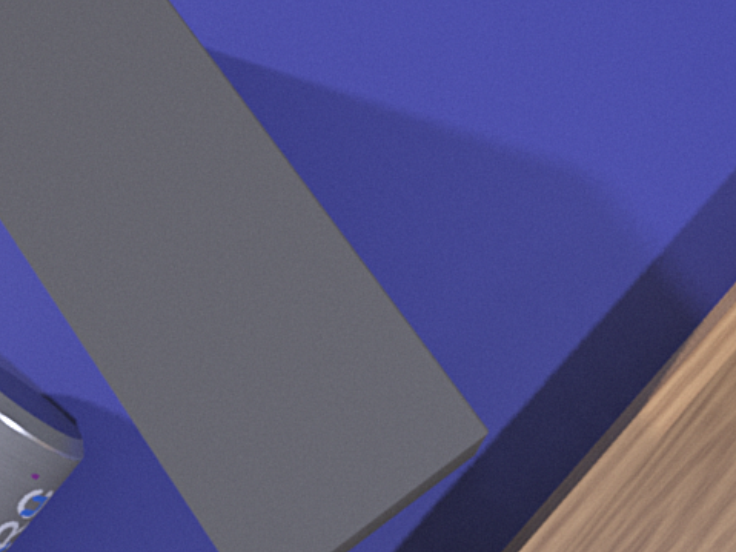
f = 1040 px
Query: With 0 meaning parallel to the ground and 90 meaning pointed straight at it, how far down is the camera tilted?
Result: Approx. 77 deg.
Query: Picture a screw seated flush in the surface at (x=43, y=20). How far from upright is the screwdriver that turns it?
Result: Approx. 0 deg.
